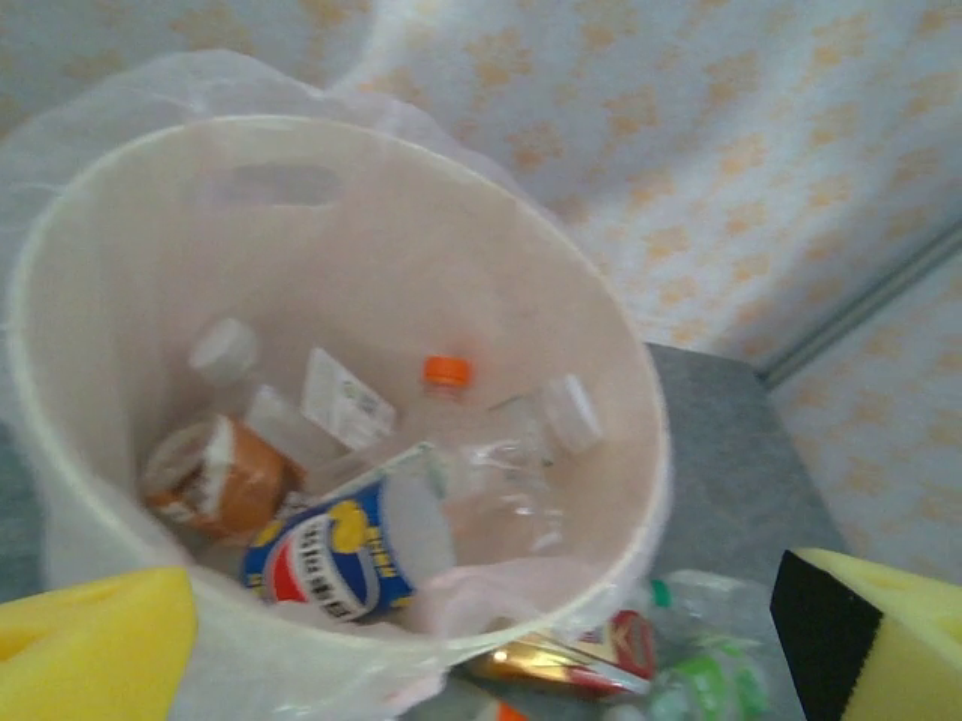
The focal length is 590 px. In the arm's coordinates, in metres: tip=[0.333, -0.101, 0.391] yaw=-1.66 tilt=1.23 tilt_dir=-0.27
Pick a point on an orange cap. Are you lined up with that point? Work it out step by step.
Orange cap: pixel (442, 368)
Where the gripper would land if it went straight down: (315, 716)
Gap right in the picture ≈ 0.063 m
Gap up in the picture ≈ 0.220 m
Picture right, in the arm's axes = (cos(yaw), sin(yaw)) = (cos(-1.66), sin(-1.66)) = (-0.089, -0.996)
Picture up, in the arm's axes = (-sin(yaw), cos(yaw)) = (0.996, -0.089)
Move = gap right × picture right + gap up × picture up = 0.063 × (-0.089, -0.996) + 0.220 × (0.996, -0.089) = (0.214, -0.082) m
Target = tip + move = (0.333, -0.101) + (0.214, -0.082) = (0.547, -0.183) m
Distance to move = √(0.214² + (-0.082)²) = 0.229 m
Lined up (within 0.02 m)? 0.229 ≥ 0.02, so no
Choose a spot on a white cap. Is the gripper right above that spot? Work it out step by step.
White cap: pixel (226, 352)
Where the gripper would land if it went straight down: (315, 716)
Gap right in the picture ≈ -0.066 m
Gap up in the picture ≈ 0.194 m
Picture right, in the arm's axes = (cos(yaw), sin(yaw)) = (cos(-1.66), sin(-1.66)) = (-0.089, -0.996)
Picture up, in the arm's axes = (-sin(yaw), cos(yaw)) = (0.996, -0.089)
Move = gap right × picture right + gap up × picture up = -0.066 × (-0.089, -0.996) + 0.194 × (0.996, -0.089) = (0.199, 0.048) m
Target = tip + move = (0.333, -0.101) + (0.199, 0.048) = (0.532, -0.053) m
Distance to move = √(0.199² + 0.048²) = 0.205 m
Lined up (within 0.02 m)? 0.205 ≥ 0.02, so no
